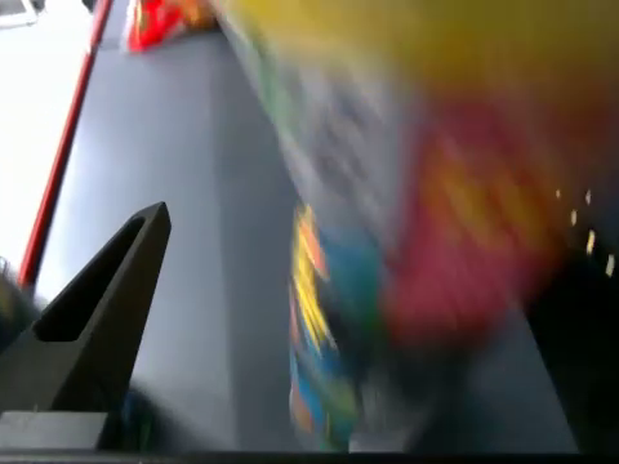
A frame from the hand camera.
1. Report the point-to-point distance between the surface at (201, 445) and the surface at (223, 168). In centimeters, please. No need to be exact.
20
2. Estimate the distance from the camera to the surface at (47, 230). In centimeters, please. No need to be exact.
29
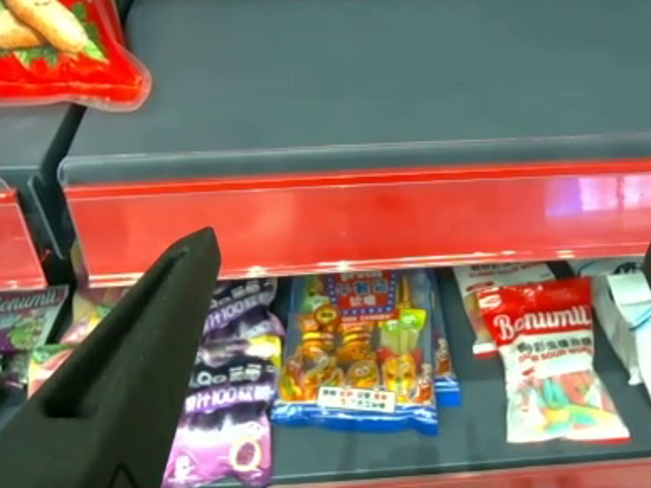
3. Report the point-to-point distance between the surface at (308, 95) and the surface at (278, 120). In centimeters, please. No need to be exact.
2
4. Estimate the distance from the camera to the surface at (17, 66). In centimeters, please. No need to be exact.
25
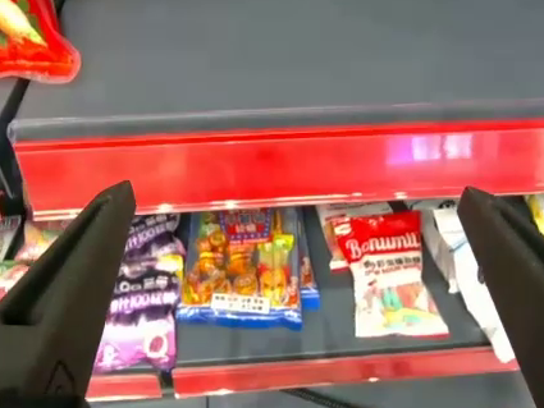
5. Report the point-to-point distance between the surface at (430, 33) and the surface at (179, 13). In centimeters, please. No need to be exact.
16
6. Estimate the distance from the camera to the surface at (430, 33). In centimeters, please. No need to be exact.
26
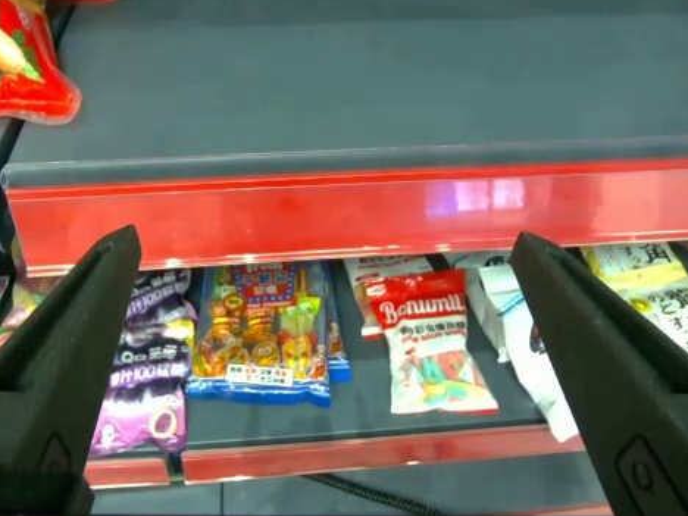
7. Report the point-to-point distance between the surface at (231, 172) and the surface at (312, 147). In centimeters, please. No need to be exact.
4
8. Estimate the distance from the camera to the surface at (312, 147). In centimeters, please. No need to be exact.
22
